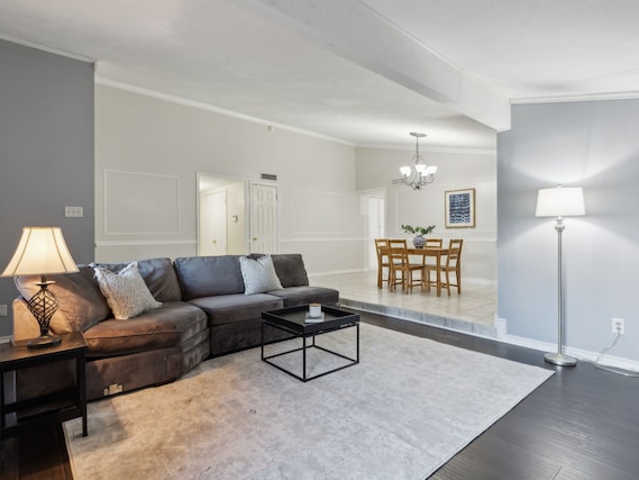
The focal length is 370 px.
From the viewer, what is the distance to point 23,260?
1.95m

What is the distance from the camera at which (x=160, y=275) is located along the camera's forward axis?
3420 millimetres

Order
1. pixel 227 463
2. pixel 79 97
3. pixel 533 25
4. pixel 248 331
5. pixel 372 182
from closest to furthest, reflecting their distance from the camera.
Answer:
pixel 227 463
pixel 533 25
pixel 248 331
pixel 79 97
pixel 372 182

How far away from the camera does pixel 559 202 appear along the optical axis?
9.84 ft

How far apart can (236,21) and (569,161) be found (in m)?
3.16

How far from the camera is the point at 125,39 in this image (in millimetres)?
3654

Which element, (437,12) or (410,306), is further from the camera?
(410,306)

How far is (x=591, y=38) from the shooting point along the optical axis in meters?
2.23

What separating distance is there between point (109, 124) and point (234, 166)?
2.05 meters

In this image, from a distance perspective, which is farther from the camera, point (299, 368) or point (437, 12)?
point (299, 368)

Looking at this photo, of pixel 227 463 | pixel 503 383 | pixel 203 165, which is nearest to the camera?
pixel 227 463

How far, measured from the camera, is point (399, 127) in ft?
19.7

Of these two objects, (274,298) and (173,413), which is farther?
(274,298)

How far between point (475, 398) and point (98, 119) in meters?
5.53

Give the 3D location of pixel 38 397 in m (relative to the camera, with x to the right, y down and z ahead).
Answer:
(-1.67, 0.93, 2.16)

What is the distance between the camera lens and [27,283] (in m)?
2.29

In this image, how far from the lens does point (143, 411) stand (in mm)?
2240

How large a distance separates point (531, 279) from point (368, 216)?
229 inches

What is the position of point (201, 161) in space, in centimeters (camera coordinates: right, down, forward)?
(-197, -131, 610)

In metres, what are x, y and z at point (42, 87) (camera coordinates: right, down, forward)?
(-2.97, -1.64, 3.90)

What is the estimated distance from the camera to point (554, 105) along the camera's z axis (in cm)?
334

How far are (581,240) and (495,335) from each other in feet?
3.99

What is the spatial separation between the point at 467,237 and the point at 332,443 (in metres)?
6.09
